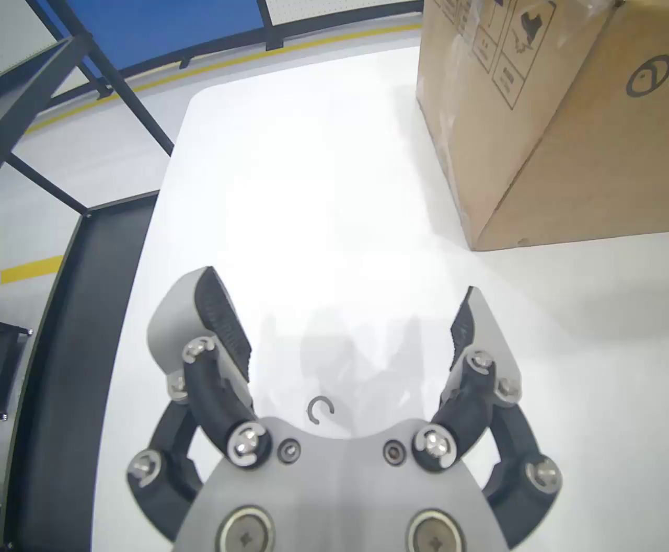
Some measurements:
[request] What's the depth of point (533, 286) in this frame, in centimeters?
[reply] 19.4 centimeters
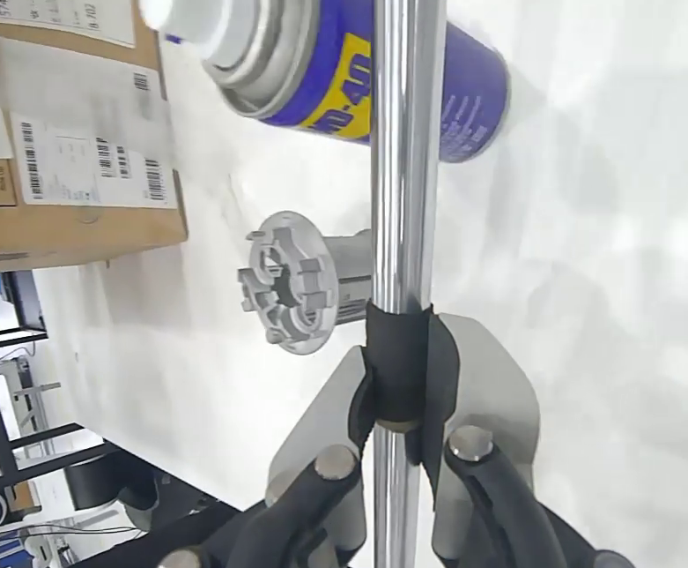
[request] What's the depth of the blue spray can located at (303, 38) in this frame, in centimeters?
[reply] 9.9 centimeters
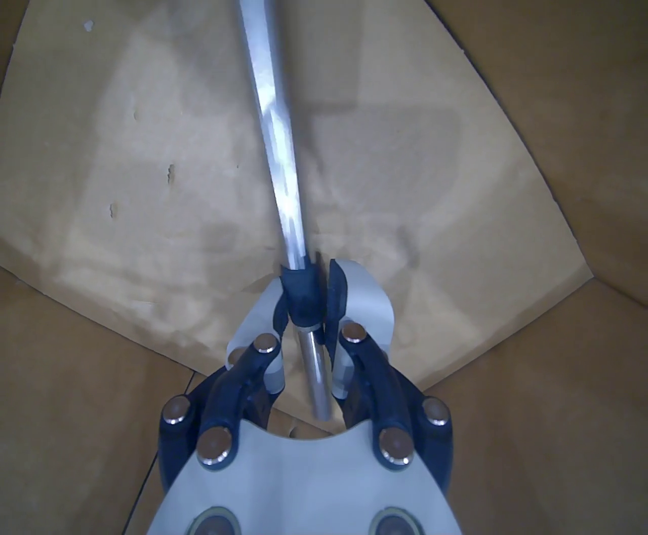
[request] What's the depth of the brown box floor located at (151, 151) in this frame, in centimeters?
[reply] 10.2 centimeters
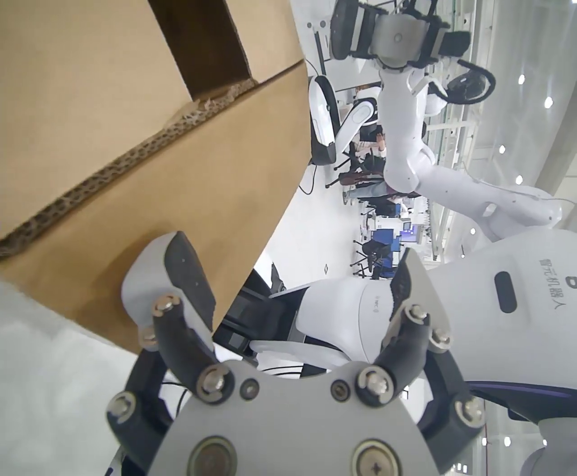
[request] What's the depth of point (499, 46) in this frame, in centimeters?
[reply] 385.3 centimeters
